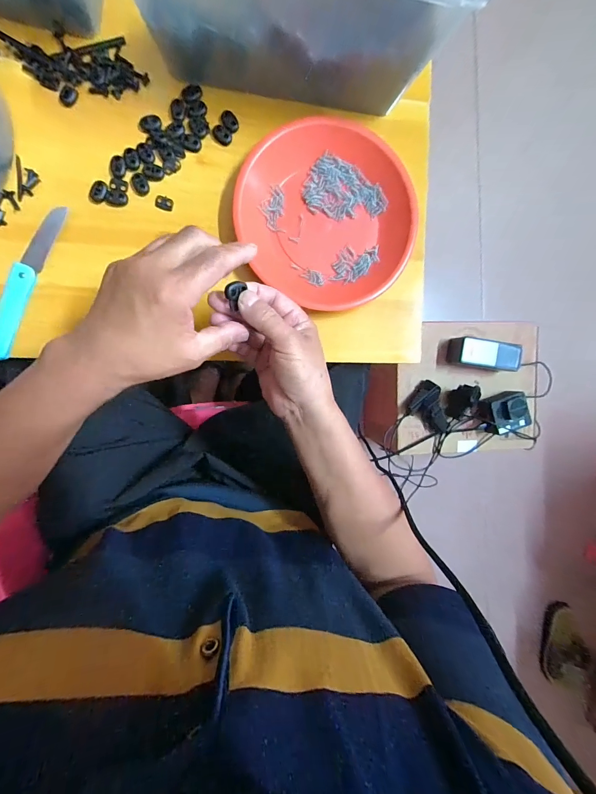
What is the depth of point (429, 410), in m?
0.652
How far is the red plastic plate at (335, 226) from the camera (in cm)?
37.0
